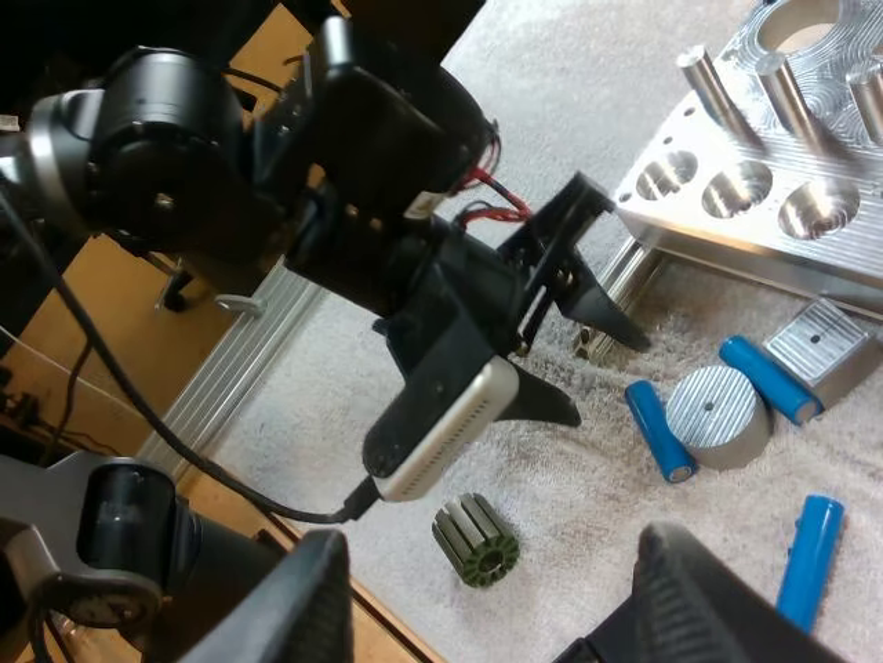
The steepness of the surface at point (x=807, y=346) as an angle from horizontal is 2°.
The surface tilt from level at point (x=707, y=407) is 2°.
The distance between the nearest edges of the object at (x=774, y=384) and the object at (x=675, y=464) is 1.7 in.
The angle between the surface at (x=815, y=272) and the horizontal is 83°.
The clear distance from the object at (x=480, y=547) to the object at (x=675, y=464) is 3.7 in.
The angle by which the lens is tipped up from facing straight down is 51°.
